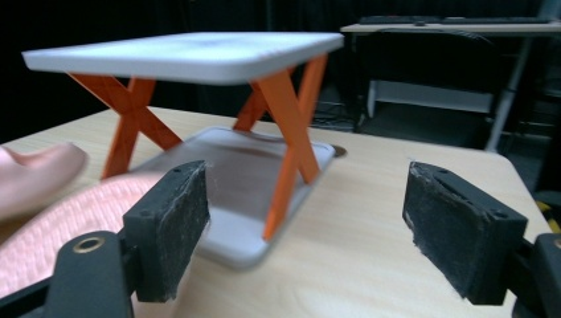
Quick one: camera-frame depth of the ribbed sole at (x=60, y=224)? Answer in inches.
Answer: 6.3 inches
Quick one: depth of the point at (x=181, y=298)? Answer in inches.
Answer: 8.9 inches
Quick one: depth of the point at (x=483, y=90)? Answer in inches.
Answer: 34.7 inches
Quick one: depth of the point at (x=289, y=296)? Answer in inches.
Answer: 8.9 inches
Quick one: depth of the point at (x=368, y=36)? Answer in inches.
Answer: 36.6 inches
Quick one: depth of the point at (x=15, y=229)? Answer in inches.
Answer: 11.8 inches
